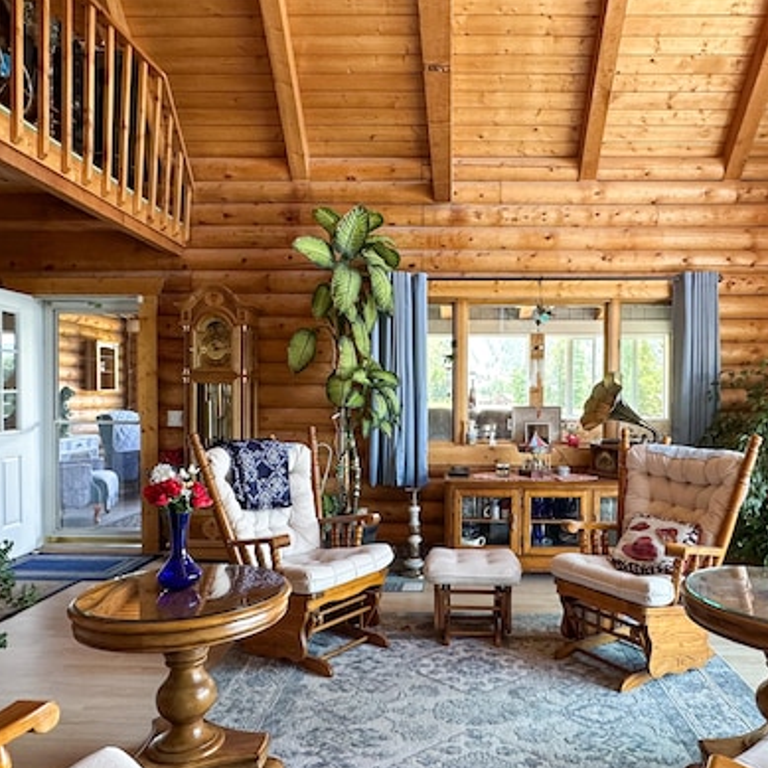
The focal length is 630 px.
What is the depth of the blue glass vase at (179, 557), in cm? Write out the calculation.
Edge pixels: (185, 510), (173, 593)
Actual size ≈ 30.8 cm
Size in pixels = √((185 - 173)² + (593 - 510)²) = 84 px
Distance from the camera = focal length × actual size / size in pixels = 630 × 30.8 / 84 = 231.0 cm
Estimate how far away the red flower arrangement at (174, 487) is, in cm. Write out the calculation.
Edge pixels: (143, 495), (210, 495)
Actual size ≈ 24.2 cm
Size in pixels = 210 - 143 = 67 px
Distance from the camera = focal length × actual size / size in pixels = 630 × 24.2 / 67 = 227.6 cm
